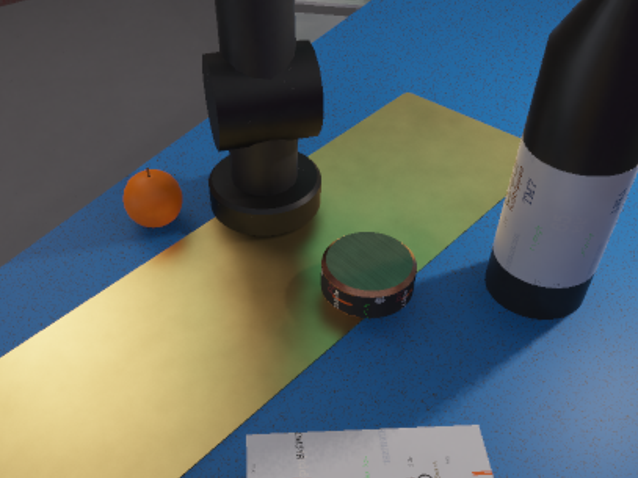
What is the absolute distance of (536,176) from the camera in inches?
22.08

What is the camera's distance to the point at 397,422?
0.555m

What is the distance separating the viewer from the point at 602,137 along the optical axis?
51.7 centimetres

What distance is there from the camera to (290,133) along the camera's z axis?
66.0 cm

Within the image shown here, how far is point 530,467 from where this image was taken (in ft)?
1.737

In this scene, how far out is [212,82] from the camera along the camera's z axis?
0.619 metres

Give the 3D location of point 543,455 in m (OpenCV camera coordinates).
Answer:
(0.167, 0.163, 0.538)

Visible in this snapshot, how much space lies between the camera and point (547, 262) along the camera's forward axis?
59.8 cm

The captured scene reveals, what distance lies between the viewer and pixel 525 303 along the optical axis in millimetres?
633

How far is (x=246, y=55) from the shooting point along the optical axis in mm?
617

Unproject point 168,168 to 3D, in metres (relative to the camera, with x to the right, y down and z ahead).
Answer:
(-0.172, -0.079, 0.802)

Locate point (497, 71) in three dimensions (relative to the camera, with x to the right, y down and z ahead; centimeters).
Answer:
(22.9, -21.5, 96.8)
